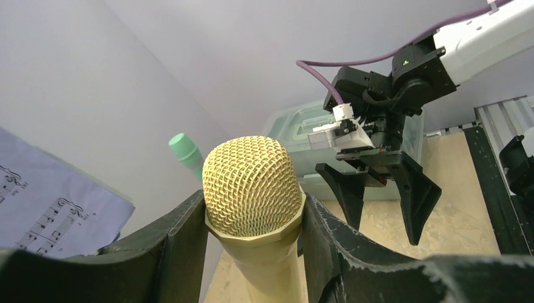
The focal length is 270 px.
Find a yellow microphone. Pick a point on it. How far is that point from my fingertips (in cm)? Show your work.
Where the fingertips would meet: at (256, 197), depth ≈ 14.8 cm
Yellow microphone: at (254, 197), depth ≈ 11.3 cm
Ahead = object depth − fingertip depth = 11.3 − 14.8 = -3.5 cm
Right of the fingertips ≈ 0.1 cm
Down from the fingertips ≈ -0.6 cm
Straight-line distance = √(ahead² + right² + down²) = √((-3.5)² + 0.1² + (-0.6)²) = 3.6 cm
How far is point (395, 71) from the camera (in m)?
0.360
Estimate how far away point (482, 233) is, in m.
0.502
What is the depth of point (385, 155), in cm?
32.3
